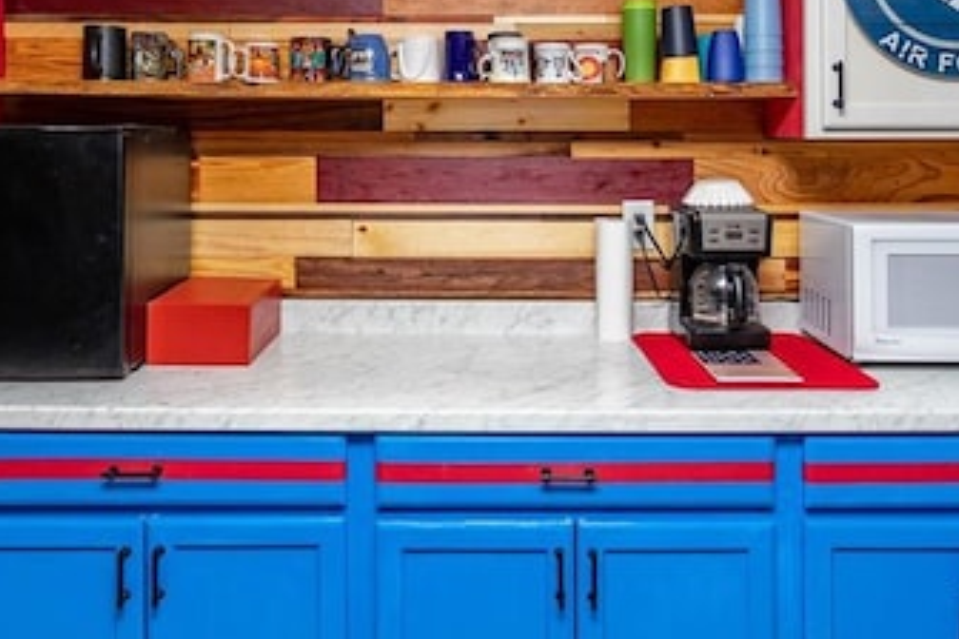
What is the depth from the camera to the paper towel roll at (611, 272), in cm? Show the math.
Edges: (613, 216), (613, 342)
Real size parallel to the image plane ≈ 29.9 cm
Size in pixels = 342 − 216 = 126 px
Focal length ≈ 1020 px
Depth = focal length × real size ÷ size in pixels = 1020 × 29.9 ÷ 126 = 242.0 cm
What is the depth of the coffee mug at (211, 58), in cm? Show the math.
Edges: (184, 58), (237, 58)
Real size parallel to the image plane ≈ 12.6 cm
Size in pixels = 237 − 184 = 53 px
Depth = focal length × real size ÷ size in pixels = 1020 × 12.6 ÷ 53 = 242.5 cm
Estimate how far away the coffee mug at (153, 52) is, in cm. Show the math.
Edges: (129, 55), (184, 55)
Real size parallel to the image plane ≈ 13.0 cm
Size in pixels = 184 − 129 = 55 px
Depth = focal length × real size ÷ size in pixels = 1020 × 13.0 ÷ 55 = 241.1 cm
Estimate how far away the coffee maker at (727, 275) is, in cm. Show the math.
Edges: (723, 178), (719, 351)
Real size parallel to the image plane ≈ 38.3 cm
Size in pixels = √((723 − 719)² + (351 − 178)²) = 173 px
Depth = focal length × real size ÷ size in pixels = 1020 × 38.3 ÷ 173 = 225.8 cm
